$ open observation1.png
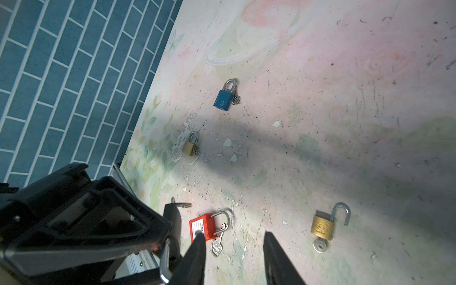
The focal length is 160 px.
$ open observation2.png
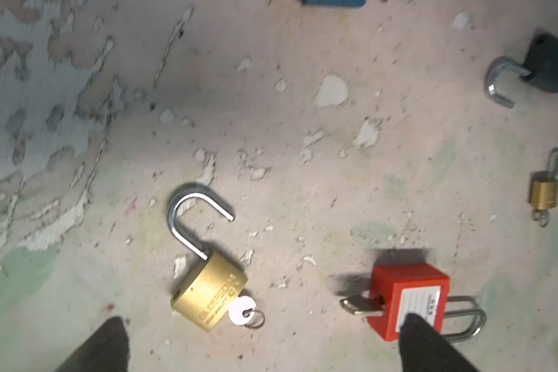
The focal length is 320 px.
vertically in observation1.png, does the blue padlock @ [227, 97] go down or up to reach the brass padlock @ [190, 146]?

down

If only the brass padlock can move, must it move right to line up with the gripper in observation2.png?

nope

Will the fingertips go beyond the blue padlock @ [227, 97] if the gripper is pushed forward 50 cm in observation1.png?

yep

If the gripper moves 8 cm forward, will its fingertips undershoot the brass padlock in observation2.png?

yep

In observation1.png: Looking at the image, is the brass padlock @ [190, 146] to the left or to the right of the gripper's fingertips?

left

